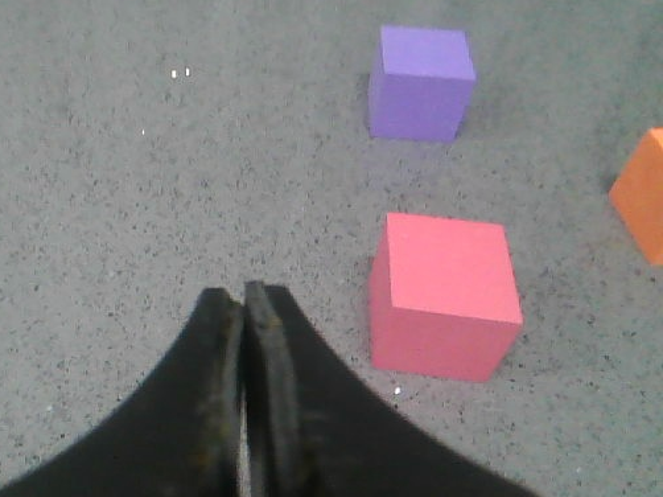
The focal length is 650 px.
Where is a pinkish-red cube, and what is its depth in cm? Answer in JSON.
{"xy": [444, 298], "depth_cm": 31.0}
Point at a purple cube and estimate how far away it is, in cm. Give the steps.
Position in the image: (423, 73)
Edge pixels: (418, 140), (426, 28)
Apparent span = sqrt((426 - 418)**2 + (140 - 28)**2) = 112 px
Actual span ~ 8.2 cm
Depth = focal length * actual span / apparent span = 650 * 8.2 / 112 = 47.6 cm
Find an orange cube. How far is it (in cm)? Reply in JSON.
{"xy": [638, 188], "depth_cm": 41.4}
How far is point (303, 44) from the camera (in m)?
0.57
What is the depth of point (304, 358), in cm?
9.0
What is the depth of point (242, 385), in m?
0.11
